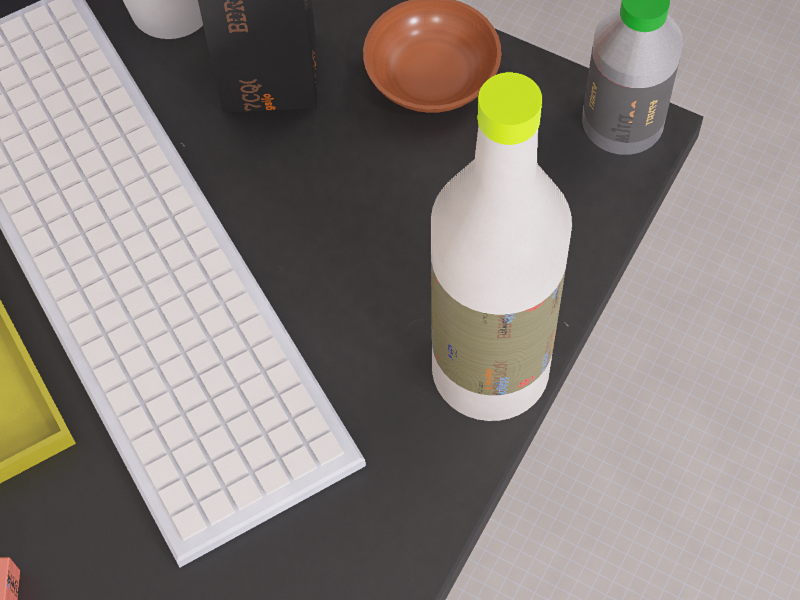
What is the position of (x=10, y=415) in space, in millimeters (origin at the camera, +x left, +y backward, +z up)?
(249, -976, -74)

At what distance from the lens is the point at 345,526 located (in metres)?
0.941

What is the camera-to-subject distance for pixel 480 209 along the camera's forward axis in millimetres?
780

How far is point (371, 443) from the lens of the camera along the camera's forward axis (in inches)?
38.01

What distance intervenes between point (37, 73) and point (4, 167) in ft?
0.261

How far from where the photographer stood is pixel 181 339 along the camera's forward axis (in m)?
0.983

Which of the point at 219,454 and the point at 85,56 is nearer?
the point at 219,454

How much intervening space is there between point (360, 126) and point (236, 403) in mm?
232

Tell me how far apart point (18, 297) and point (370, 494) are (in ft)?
0.903

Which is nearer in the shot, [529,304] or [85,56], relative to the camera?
[529,304]

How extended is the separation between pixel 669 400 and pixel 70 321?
2.744 ft

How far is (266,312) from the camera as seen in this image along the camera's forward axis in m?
0.994

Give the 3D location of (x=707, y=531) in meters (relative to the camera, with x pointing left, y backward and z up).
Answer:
(-0.319, -1.584, -0.240)

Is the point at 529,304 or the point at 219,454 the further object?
the point at 219,454

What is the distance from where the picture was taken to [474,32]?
43.03 inches

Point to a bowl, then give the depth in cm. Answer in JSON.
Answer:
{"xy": [431, 54], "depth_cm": 109.8}

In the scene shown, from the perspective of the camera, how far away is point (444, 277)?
2.731 ft

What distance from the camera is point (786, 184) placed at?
1775mm
